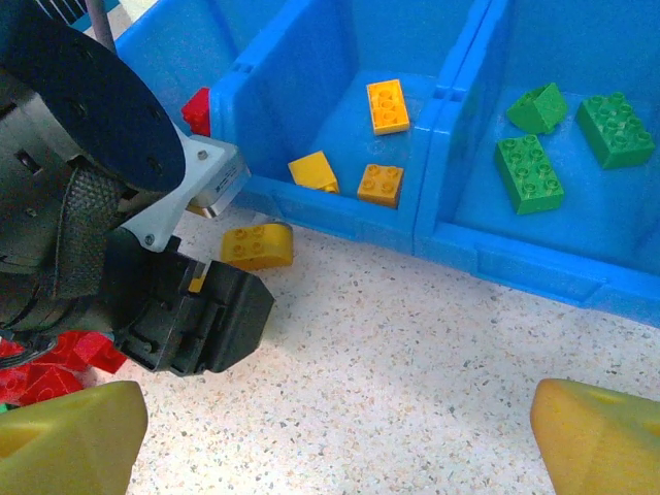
Split the photo with one vertical cut so the yellow-orange lego at (390, 119) and the green lego at (534, 190) land in different parts: is the yellow-orange lego at (390, 119) in the right or left part?
Answer: left
Suppose the image is rotated 180 degrees. Which of the yellow brick at (262, 246) or the yellow-orange lego at (390, 119) would end up nearer the bottom edge?
Answer: the yellow-orange lego
Reading this image like a line of English text, which would you reach first, the yellow-orange lego at (390, 119) or the green lego at (534, 190)?
Answer: the yellow-orange lego
